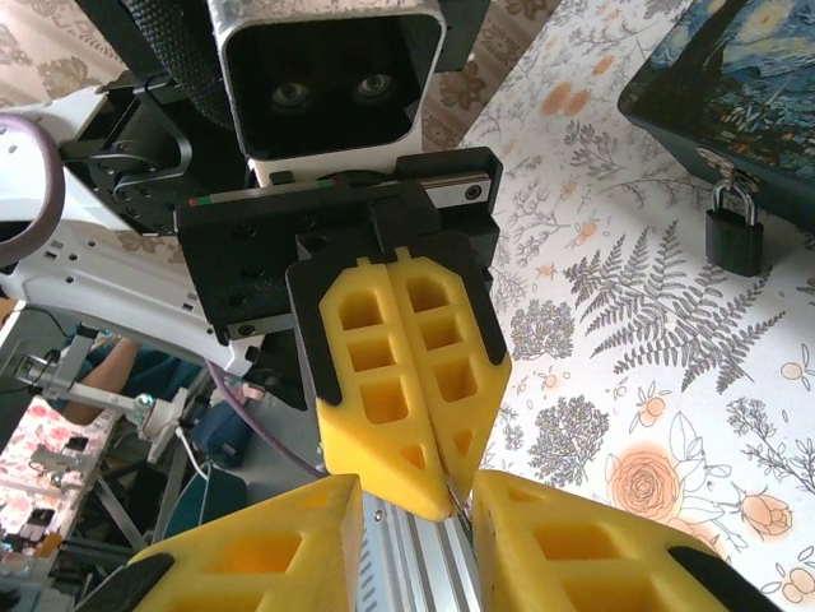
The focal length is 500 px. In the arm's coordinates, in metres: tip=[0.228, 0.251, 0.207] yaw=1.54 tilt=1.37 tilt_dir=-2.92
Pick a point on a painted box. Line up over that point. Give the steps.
Painted box: at (726, 86)
Where the gripper would land: below the image
Gap right in the image ≈ 0.098 m
Gap up in the image ≈ 0.196 m
Image right, in the arm's axes = (cos(yaw), sin(yaw)) = (cos(1.54), sin(1.54)) = (0.031, 1.000)
Image up, in the arm's axes = (-sin(yaw), cos(yaw)) = (-1.000, 0.031)
Move = gap right × image right + gap up × image up = 0.098 × (0.031, 1.000) + 0.196 × (-1.000, 0.031) = (-0.193, 0.104) m
Goal = tip + move = (0.228, 0.251) + (-0.193, 0.104) = (0.035, 0.355) m
Distance to move = √((-0.193)² + 0.104²) = 0.219 m
Already lined up (within 0.02 m)? 0.219 ≥ 0.02, so no
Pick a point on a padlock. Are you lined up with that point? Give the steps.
Padlock: at (734, 236)
Where the gripper would land: below the image
Gap right in the image ≈ 0.058 m
Gap up in the image ≈ 0.162 m
Image right, in the arm's axes = (cos(yaw), sin(yaw)) = (cos(1.54), sin(1.54)) = (0.031, 1.000)
Image up, in the arm's axes = (-sin(yaw), cos(yaw)) = (-1.000, 0.031)
Move = gap right × image right + gap up × image up = 0.058 × (0.031, 1.000) + 0.162 × (-1.000, 0.031) = (-0.160, 0.063) m
Goal = tip + move = (0.228, 0.251) + (-0.160, 0.063) = (0.068, 0.314) m
Distance to move = √((-0.160)² + 0.063²) = 0.172 m
Lined up (within 0.02 m)? 0.172 ≥ 0.02, so no
